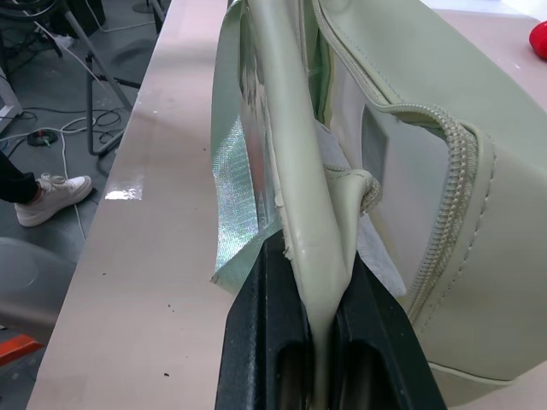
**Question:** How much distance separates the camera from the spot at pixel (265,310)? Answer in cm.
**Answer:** 6

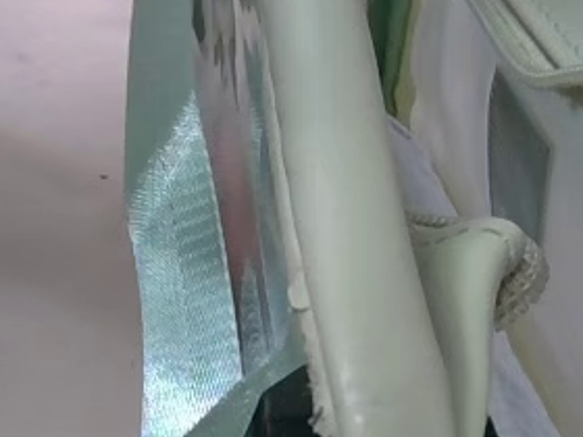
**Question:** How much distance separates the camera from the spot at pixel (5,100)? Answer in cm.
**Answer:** 35

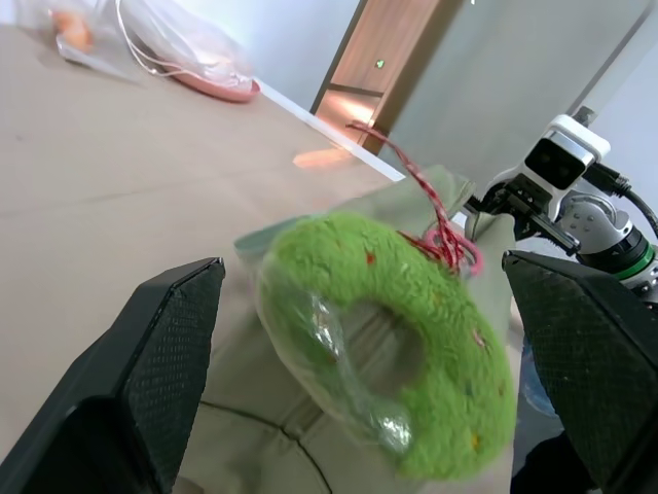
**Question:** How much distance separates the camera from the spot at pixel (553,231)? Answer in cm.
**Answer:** 31

